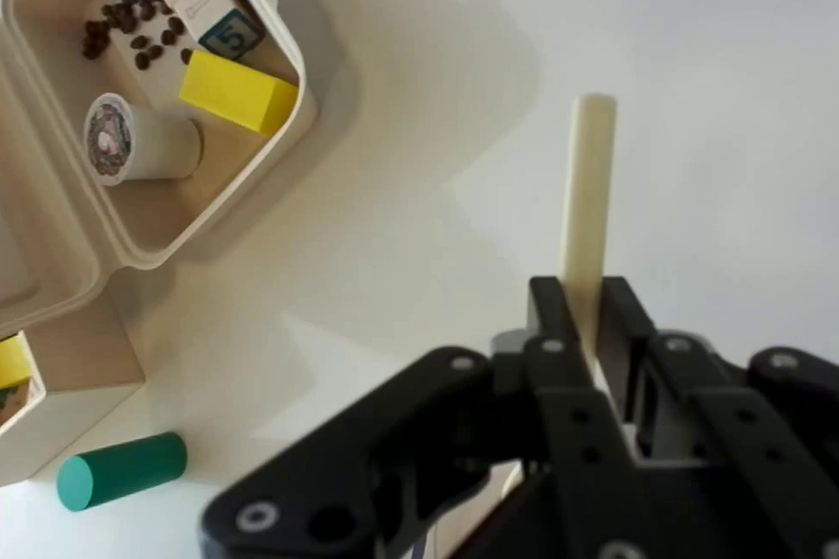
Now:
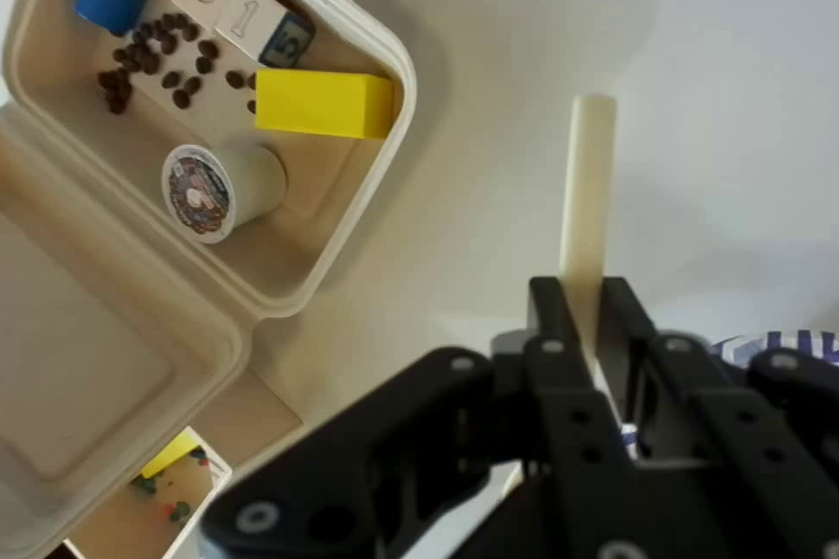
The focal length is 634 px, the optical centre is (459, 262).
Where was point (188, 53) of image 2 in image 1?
[160, 24]
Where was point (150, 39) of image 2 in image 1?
[135, 4]
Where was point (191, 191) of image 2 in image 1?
[103, 134]
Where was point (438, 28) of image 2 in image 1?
[361, 60]
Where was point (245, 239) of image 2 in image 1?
[143, 194]
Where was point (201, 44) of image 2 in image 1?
[172, 19]
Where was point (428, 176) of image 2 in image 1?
[316, 185]
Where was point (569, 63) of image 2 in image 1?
[455, 121]
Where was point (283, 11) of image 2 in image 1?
[232, 7]
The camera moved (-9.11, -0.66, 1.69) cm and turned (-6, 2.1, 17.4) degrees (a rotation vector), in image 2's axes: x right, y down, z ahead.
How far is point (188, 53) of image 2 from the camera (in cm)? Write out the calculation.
Same point in image 1: (160, 24)
Lens distortion: small
With the camera's turn undone = (160, 24) rotated by (6, -2.1, -17.4) degrees = (47, 52)
Disparity in x = 47 - 188 = -141 px
Pixels from centre = 47 - 459 = -412 px
Depth = (focal length * move right - pixels from centre * move ahead) / disparity = (634 * (-9.11) - (-412) * 1.69) / (-141) = (-5775.74 - (-696.28)) / (-141) = -5079.46 / (-141) = 36.0 cm
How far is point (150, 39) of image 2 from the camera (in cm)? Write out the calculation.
Same point in image 1: (135, 4)
Lens distortion: small
With the camera's turn undone = (135, 4) rotated by (6, -2.1, -17.4) degrees = (14, 39)
Disparity in x = 14 - 150 = -136 px
Pixels from centre = 14 - 459 = -445 px
Depth = (focal length * move right - pixels from centre * move ahead) / disparity = (634 * (-9.11) - (-445) * 1.69) / (-136) = (-5775.74 - (-752.05)) / (-136) = -5023.69 / (-136) = 36.9 cm
